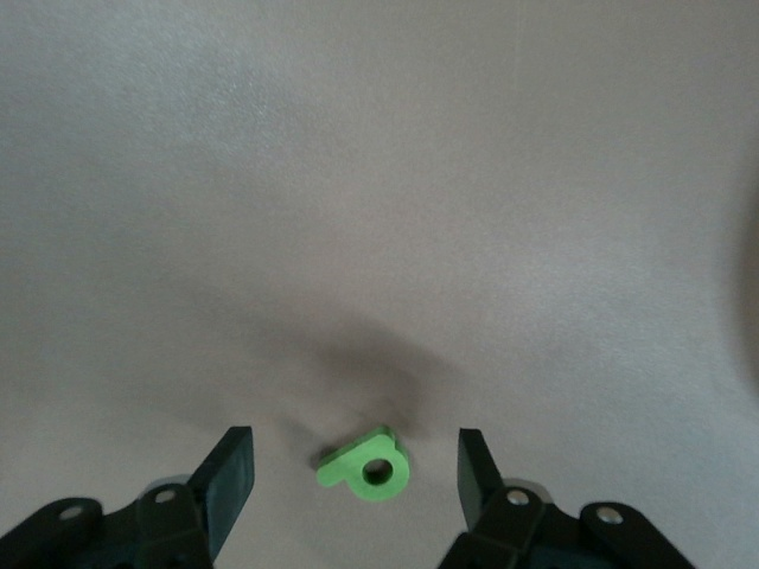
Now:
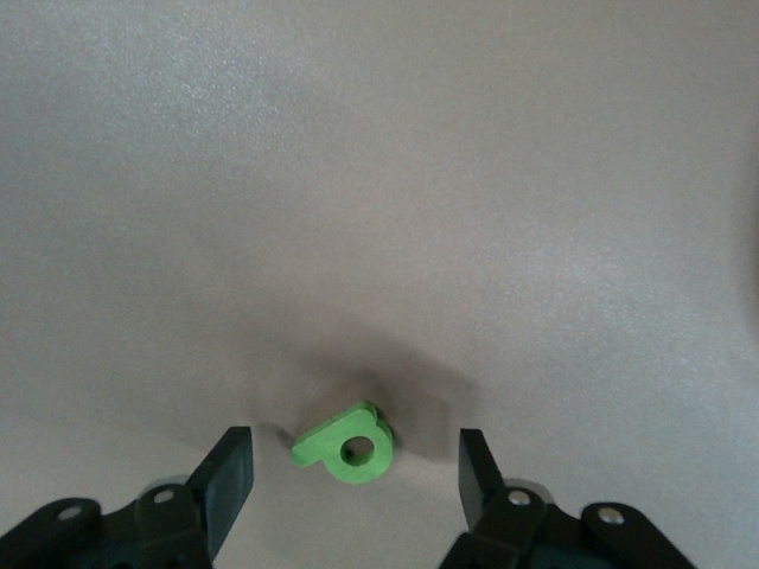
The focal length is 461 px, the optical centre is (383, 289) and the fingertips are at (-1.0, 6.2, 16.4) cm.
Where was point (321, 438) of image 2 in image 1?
[345, 460]
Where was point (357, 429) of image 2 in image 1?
[377, 452]
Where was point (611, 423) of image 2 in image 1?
[607, 420]
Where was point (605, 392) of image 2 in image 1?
[599, 390]
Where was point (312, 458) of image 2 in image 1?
[336, 478]
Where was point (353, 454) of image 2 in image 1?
[374, 475]
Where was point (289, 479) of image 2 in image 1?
[313, 495]
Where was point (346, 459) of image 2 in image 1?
[368, 479]
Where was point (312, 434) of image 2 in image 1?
[336, 456]
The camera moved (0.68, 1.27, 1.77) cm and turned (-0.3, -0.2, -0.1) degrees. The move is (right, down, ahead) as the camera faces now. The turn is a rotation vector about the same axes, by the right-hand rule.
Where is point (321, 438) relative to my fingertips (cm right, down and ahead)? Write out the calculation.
Match in image 1: (345, 460)
Lens distortion: small
Without the rotation = (345, 460) rotated by (0.3, 0.2, 0.1) degrees = (346, 457)
Shift in x = 346 - 321 = 25 px
Pixels from centre = 346 - 383 = -37 px
Depth = (focal length · move right - pixels from centre · move ahead) / shift = (461 · 0.68 - (-37) · 1.77) / 25 = (313.48 - (-65.49)) / 25 = 378.97 / 25 = 15.2 cm
Right of the camera = (x - centre x) · depth / focal length = (321 - 383) · 15.2 / 461 = -2.0 cm
Down from the camera = (y - centre y) · depth / focal length = (438 - 289) · 15.2 / 461 = 4.9 cm
Offset = (right, down, depth) - fingertips = (-2.0, 4.9, 15.2) - (-1.0, 6.2, 16.4) = (-1.0, -1.3, -1.2) cm
Between the fingers? maybe
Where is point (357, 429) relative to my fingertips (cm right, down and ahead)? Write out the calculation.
Match in image 1: (377, 452)
Lens distortion: small
Without the rotation = (377, 452) rotated by (0.3, 0.2, 0.1) degrees = (378, 449)
Shift in x = 378 - 357 = 21 px
Pixels from centre = 378 - 383 = -5 px
Depth = (focal length · move right - pixels from centre · move ahead) / shift = (461 · 0.68 - (-5) · 1.77) / 21 = (313.48 - (-8.85)) / 21 = 322.33 / 21 = 15.3 cm
Right of the camera = (x - centre x) · depth / focal length = (357 - 383) · 15.3 / 461 = -0.9 cm
Down from the camera = (y - centre y) · depth / focal length = (429 - 289) · 15.3 / 461 = 4.6 cm
Offset = (right, down, depth) - fingertips = (-0.9, 4.6, 15.3) - (-1.0, 6.2, 16.4) = (0.1, -1.6, -1.1) cm
Between the fingers? maybe
